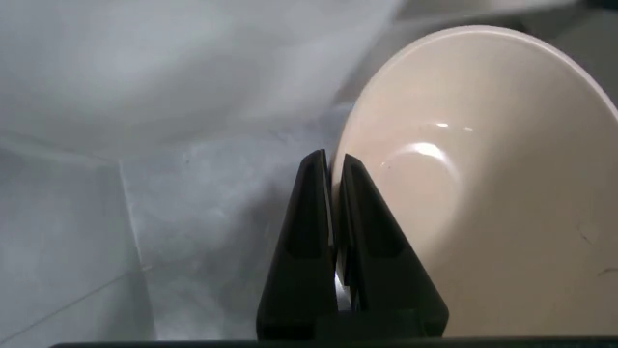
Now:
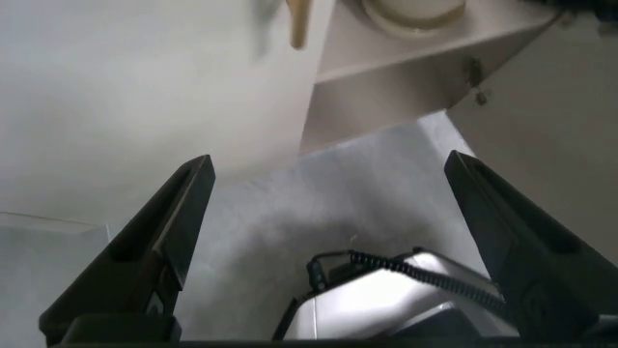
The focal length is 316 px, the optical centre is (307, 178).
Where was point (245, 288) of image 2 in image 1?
[256, 237]
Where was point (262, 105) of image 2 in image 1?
[316, 52]
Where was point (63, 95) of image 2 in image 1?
[127, 16]
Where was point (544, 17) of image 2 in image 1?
out of view
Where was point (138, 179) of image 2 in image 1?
[167, 118]
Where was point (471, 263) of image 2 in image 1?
hidden
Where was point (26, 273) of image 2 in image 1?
[49, 204]
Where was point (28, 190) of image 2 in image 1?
[58, 119]
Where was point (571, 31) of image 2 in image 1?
out of view
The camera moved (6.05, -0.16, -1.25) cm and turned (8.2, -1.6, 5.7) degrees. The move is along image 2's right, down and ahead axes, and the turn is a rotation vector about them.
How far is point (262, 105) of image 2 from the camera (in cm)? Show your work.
Match in image 1: (316, 52)
Lens distortion: small
Without the rotation = (316, 52) rotated by (-8.2, 1.6, -5.7) degrees = (314, 101)
Disparity in x = 314 - 262 = 52 px
Pixels from centre = 314 - 307 = 7 px
Depth = (focal length * move right - pixels from centre * move ahead) / disparity = (316 * 6.05 - 7 * (-1.25)) / 52 = (1911.8 - (-8.75)) / 52 = 1920.55 / 52 = 36.9 cm
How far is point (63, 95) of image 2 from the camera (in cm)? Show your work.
Match in image 1: (127, 16)
Lens distortion: small
Without the rotation = (127, 16) rotated by (-8.2, 1.6, -5.7) degrees = (136, 88)
Disparity in x = 136 - 63 = 73 px
Pixels from centre = 136 - 307 = -171 px
Depth = (focal length * move right - pixels from centre * move ahead) / disparity = (316 * 6.05 - (-171) * (-1.25)) / 73 = (1911.8 - 213.75) / 73 = 1698.05 / 73 = 23.3 cm
